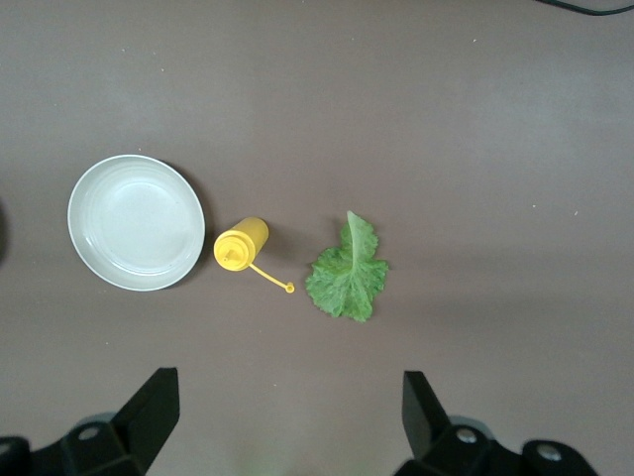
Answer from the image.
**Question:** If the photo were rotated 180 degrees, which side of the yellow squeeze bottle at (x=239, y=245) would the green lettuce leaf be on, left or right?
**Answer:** left

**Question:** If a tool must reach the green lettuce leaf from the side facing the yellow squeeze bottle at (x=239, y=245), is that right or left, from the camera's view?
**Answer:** left

